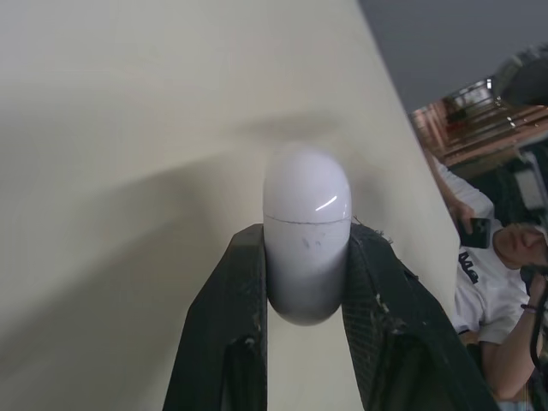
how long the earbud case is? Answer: 4.3 centimeters.
